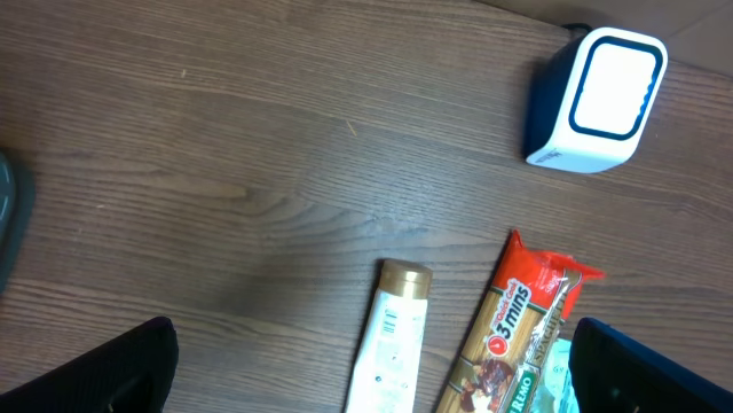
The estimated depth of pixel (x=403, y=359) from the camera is 13.6 in.
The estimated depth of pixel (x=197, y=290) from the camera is 14.0 in.
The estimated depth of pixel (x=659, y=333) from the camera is 16.5 in.
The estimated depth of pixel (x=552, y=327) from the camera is 14.1 in.
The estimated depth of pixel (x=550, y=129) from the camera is 14.0 in.
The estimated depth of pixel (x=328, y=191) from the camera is 14.9 in.
